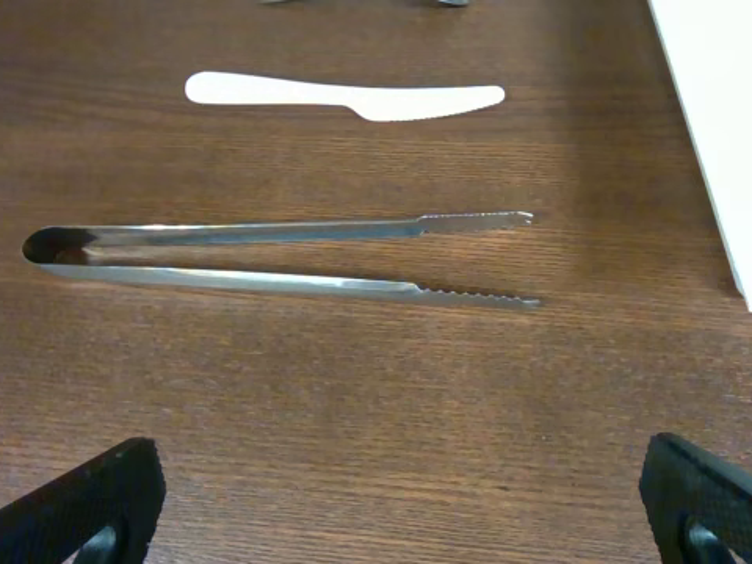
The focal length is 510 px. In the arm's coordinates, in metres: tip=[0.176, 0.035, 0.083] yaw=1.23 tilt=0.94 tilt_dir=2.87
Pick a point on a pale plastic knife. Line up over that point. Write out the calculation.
Pale plastic knife: pixel (381, 104)
Spot straight below the gripper: (428, 502)
Offset right in the image ≈ -0.022 m
Offset up in the image ≈ 0.193 m
Image right, in the arm's axes = (cos(yaw), sin(yaw)) = (cos(1.23), sin(1.23)) = (0.334, 0.942)
Image up, in the arm's axes = (-sin(yaw), cos(yaw)) = (-0.942, 0.334)
Move = offset right · image right + offset up · image up = -0.022 · (0.334, 0.942) + 0.193 · (-0.942, 0.334) = (-0.189, 0.044) m
Target = tip + move = (0.176, 0.035) + (-0.189, 0.044) = (-0.013, 0.079) m
Distance to move = √((-0.189)² + 0.044²) = 0.194 m
Already lined up (within 0.02 m)? 0.194 ≥ 0.02, so no
